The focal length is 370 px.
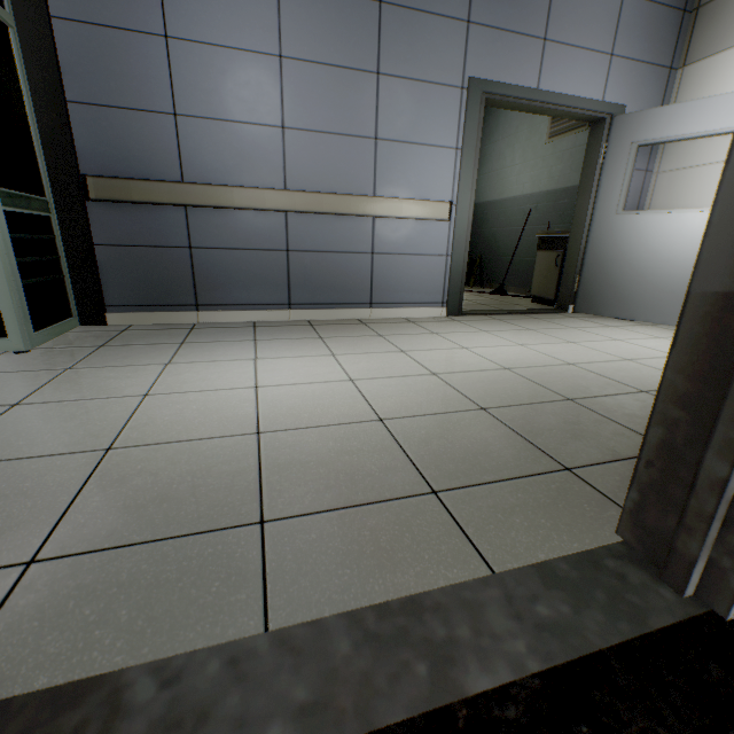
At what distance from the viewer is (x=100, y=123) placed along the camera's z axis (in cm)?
272

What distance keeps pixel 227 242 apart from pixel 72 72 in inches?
57.1

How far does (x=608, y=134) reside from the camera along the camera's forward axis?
12.8 ft

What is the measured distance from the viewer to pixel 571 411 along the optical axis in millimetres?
1710

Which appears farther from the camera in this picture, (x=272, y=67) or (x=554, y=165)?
(x=554, y=165)

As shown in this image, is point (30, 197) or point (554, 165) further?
point (554, 165)

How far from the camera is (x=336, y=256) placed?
11.5ft

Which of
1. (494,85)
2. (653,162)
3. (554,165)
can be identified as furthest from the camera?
(554,165)

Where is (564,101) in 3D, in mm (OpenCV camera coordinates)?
(1968, -2641, 3650)

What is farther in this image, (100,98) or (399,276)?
(399,276)

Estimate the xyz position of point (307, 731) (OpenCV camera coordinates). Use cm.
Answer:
(-9, 55, 55)

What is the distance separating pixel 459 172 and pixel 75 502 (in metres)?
3.83

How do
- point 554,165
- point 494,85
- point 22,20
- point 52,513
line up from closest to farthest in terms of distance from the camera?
1. point 52,513
2. point 22,20
3. point 494,85
4. point 554,165

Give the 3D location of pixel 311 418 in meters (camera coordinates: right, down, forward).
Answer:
(-0.24, 0.22, 1.56)

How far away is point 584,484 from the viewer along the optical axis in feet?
3.83

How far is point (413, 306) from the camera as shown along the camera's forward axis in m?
3.89

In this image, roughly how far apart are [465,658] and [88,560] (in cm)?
83

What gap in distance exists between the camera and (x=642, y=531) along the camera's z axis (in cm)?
90

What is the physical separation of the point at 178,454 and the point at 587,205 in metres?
4.74

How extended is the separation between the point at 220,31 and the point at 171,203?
1.31 meters

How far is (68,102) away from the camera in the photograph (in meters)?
2.63

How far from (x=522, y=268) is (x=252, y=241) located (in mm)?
4815

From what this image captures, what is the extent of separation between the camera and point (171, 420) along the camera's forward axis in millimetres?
1499
